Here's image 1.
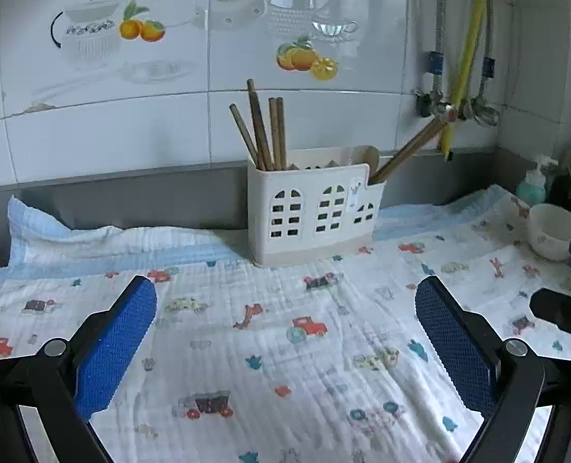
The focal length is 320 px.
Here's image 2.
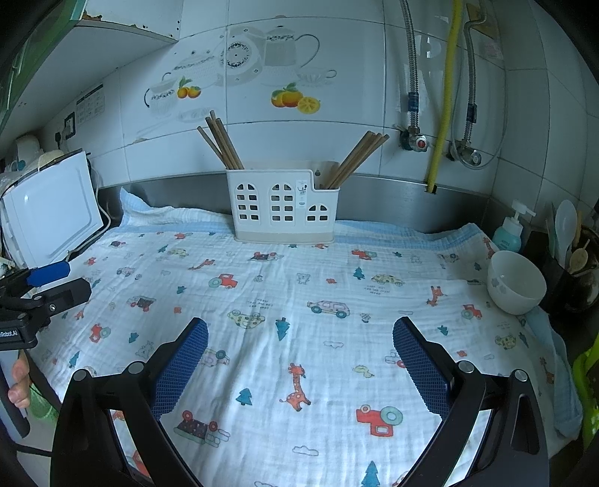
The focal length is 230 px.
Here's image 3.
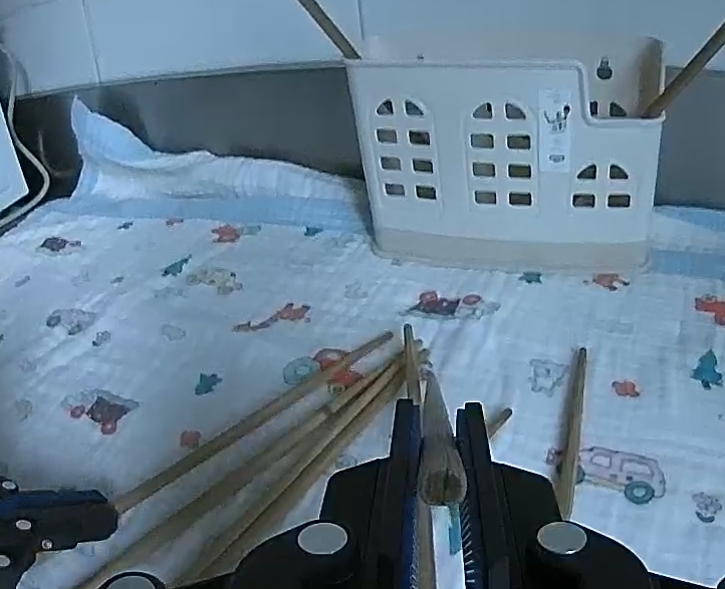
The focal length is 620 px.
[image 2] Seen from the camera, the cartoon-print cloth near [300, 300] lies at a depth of 30 centimeters.
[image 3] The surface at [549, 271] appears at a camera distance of 39 centimeters.
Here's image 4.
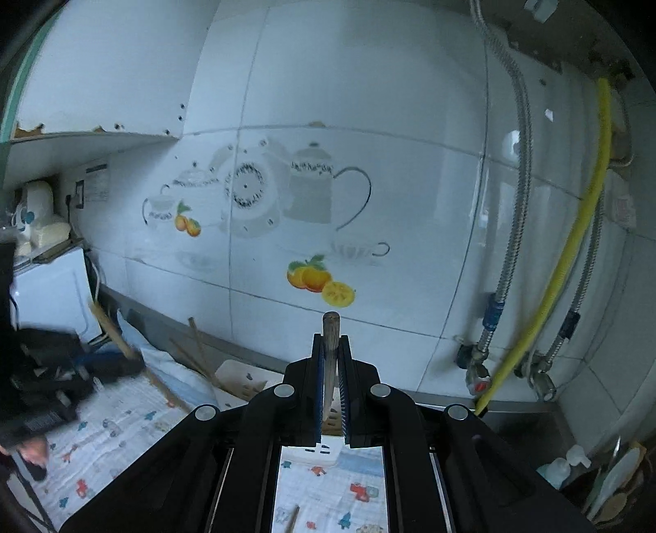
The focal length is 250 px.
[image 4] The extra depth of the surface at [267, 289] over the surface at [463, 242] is 9 centimeters.
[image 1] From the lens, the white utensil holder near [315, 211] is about 41 centimeters away.
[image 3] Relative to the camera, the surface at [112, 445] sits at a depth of 31 centimeters.
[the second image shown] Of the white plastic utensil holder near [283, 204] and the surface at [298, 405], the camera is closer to the surface at [298, 405].
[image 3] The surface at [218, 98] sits 54 centimeters from the camera.
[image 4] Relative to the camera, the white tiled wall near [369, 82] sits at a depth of 24 centimeters.
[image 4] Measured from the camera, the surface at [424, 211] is 28 centimeters away.
